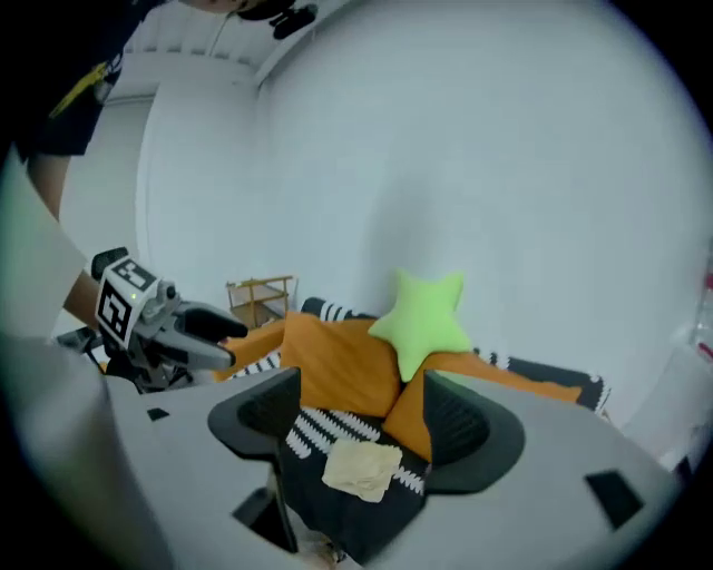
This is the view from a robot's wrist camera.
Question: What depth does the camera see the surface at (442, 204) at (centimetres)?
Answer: 59.0

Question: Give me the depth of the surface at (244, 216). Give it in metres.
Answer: 1.348

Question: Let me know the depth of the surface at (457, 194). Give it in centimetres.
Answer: 54.6

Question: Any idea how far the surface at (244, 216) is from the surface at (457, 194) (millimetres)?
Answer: 1677

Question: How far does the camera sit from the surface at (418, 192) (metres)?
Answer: 0.644

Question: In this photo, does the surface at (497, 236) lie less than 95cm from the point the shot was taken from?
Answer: Yes

